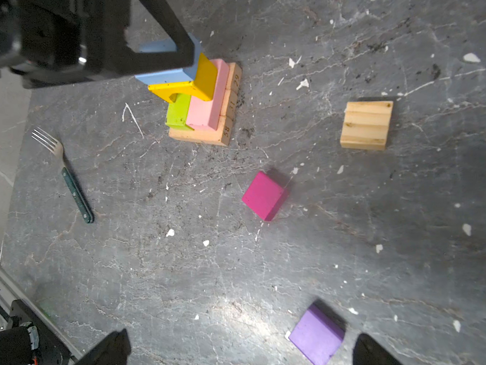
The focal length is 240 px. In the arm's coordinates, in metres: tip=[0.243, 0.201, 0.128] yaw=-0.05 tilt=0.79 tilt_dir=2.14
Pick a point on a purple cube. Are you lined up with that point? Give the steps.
Purple cube: pixel (315, 336)
Spot straight below the gripper: (310, 292)
Error right in the picture ≈ 0.006 m
Error up in the picture ≈ -0.027 m
Picture right, in the arm's axes = (cos(yaw), sin(yaw)) = (cos(-0.05), sin(-0.05)) = (0.999, -0.050)
Picture up, in the arm's axes = (-sin(yaw), cos(yaw)) = (0.050, 0.999)
Move = error right × picture right + error up × picture up = 0.006 × (0.999, -0.050) + (-0.027) × (0.050, 0.999) = (0.005, -0.027) m
Goal = tip + move = (0.243, 0.201) + (0.005, -0.027) = (0.248, 0.174) m
Length of the move = √(0.005² + (-0.027)²) = 0.027 m
Lined up (within 0.02 m)? 0.027 ≥ 0.02, so no
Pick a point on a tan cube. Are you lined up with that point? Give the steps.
Tan cube: pixel (368, 116)
Spot straight below the gripper: (310, 292)
Error right in the picture ≈ 0.051 m
Error up in the picture ≈ 0.121 m
Picture right, in the arm's axes = (cos(yaw), sin(yaw)) = (cos(-0.05), sin(-0.05)) = (0.999, -0.050)
Picture up, in the arm's axes = (-sin(yaw), cos(yaw)) = (0.050, 0.999)
Move = error right × picture right + error up × picture up = 0.051 × (0.999, -0.050) + 0.121 × (0.050, 0.999) = (0.057, 0.118) m
Goal = tip + move = (0.243, 0.201) + (0.057, 0.118) = (0.300, 0.319) m
Length of the move = √(0.057² + 0.118²) = 0.131 m
Lined up (within 0.02 m)? 0.131 ≥ 0.02, so no
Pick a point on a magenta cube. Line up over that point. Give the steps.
Magenta cube: pixel (265, 195)
Spot straight below the gripper: (310, 292)
Error right in the picture ≈ -0.030 m
Error up in the picture ≈ 0.075 m
Picture right, in the arm's axes = (cos(yaw), sin(yaw)) = (cos(-0.05), sin(-0.05)) = (0.999, -0.050)
Picture up, in the arm's axes = (-sin(yaw), cos(yaw)) = (0.050, 0.999)
Move = error right × picture right + error up × picture up = -0.030 × (0.999, -0.050) + 0.075 × (0.050, 0.999) = (-0.026, 0.076) m
Goal = tip + move = (0.243, 0.201) + (-0.026, 0.076) = (0.217, 0.277) m
Length of the move = √((-0.026)² + 0.076²) = 0.080 m
Lined up to begin with (within 0.02 m)? 0.080 ≥ 0.02, so no
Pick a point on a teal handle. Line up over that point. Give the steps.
Teal handle: pixel (88, 216)
Spot straight below the gripper: (310, 292)
Error right in the picture ≈ -0.313 m
Error up in the picture ≈ 0.073 m
Picture right, in the arm's axes = (cos(yaw), sin(yaw)) = (cos(-0.05), sin(-0.05)) = (0.999, -0.050)
Picture up, in the arm's axes = (-sin(yaw), cos(yaw)) = (0.050, 0.999)
Move = error right × picture right + error up × picture up = -0.313 × (0.999, -0.050) + 0.073 × (0.050, 0.999) = (-0.309, 0.089) m
Goal = tip + move = (0.243, 0.201) + (-0.309, 0.089) = (-0.066, 0.290) m
Length of the move = √((-0.309)² + 0.089²) = 0.322 m
Lined up to begin with (within 0.02 m)? 0.322 ≥ 0.02, so no
